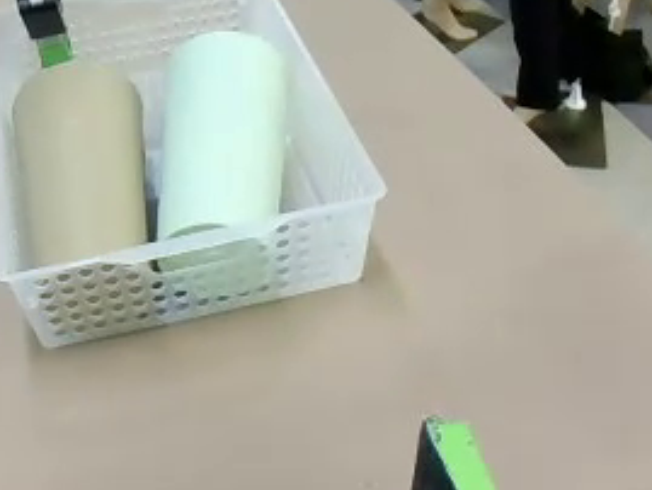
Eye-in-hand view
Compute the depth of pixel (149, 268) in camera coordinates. 17.7 in
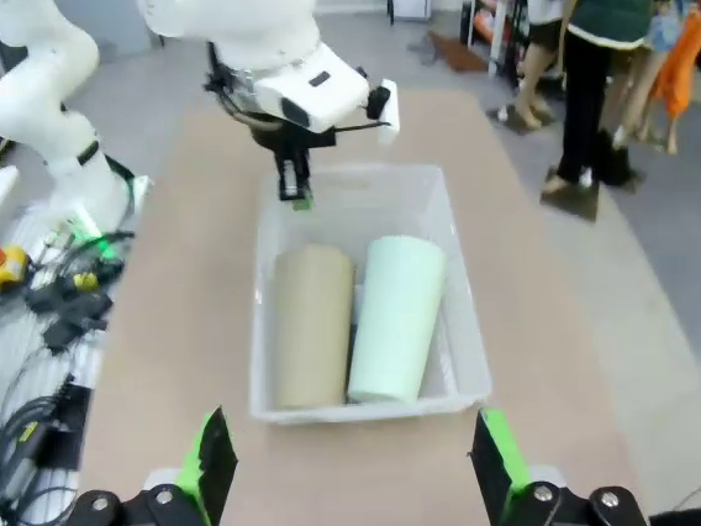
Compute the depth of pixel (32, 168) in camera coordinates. 92.3 in
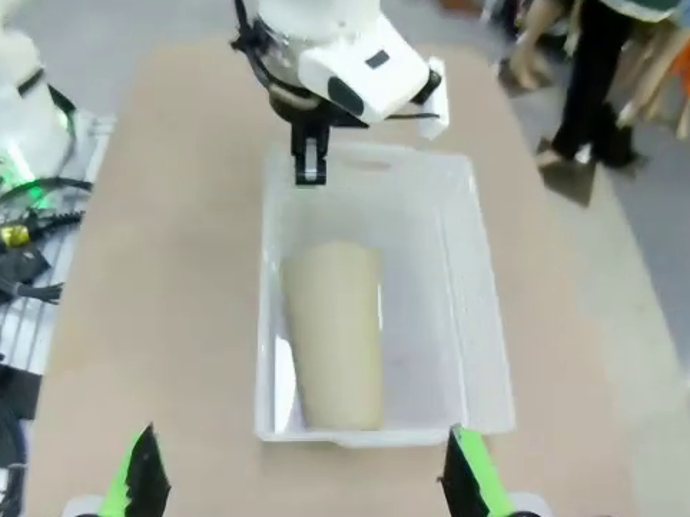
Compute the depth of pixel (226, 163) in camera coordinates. 24.6 in
